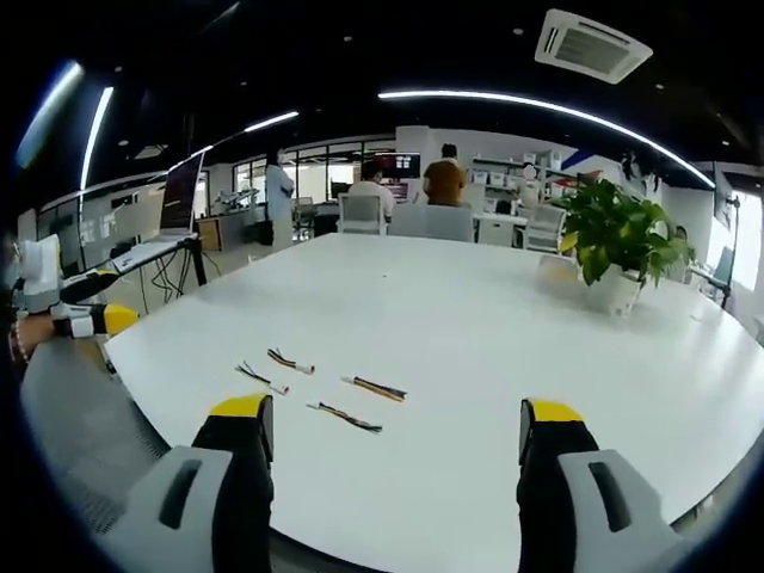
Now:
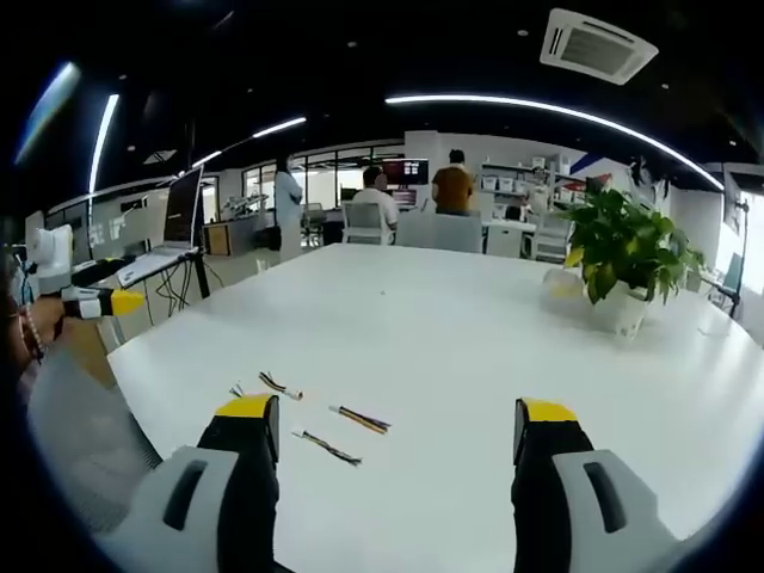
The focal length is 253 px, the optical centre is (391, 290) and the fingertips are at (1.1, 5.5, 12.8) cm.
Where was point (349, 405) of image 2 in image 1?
[363, 376]
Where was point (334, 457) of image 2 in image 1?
[352, 426]
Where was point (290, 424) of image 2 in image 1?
[304, 397]
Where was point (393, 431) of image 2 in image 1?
[408, 400]
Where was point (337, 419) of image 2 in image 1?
[352, 390]
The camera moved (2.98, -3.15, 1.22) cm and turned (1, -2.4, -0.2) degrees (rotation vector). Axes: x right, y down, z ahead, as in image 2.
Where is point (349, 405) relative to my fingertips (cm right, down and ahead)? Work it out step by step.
In image 1: (363, 376)
Lens distortion: too large to triangulate
Depth ≈ 29.9 cm
Right of the camera ≈ -5.4 cm
Down from the camera ≈ 14.8 cm
Offset = (right, down, depth) − fingertips = (-5.4, 14.8, 29.9) − (1.1, 5.5, 12.8) = (-6.5, 9.3, 17.1) cm
Between the fingers? no
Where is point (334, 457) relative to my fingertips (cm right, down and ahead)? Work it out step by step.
In image 1: (352, 426)
Lens distortion: too large to triangulate
Depth ≈ 22.1 cm
Right of the camera ≈ -6.0 cm
Down from the camera ≈ 17.8 cm
Offset = (right, down, depth) − fingertips = (-6.0, 17.8, 22.1) − (1.1, 5.5, 12.8) = (-7.1, 12.3, 9.3) cm
Between the fingers? no
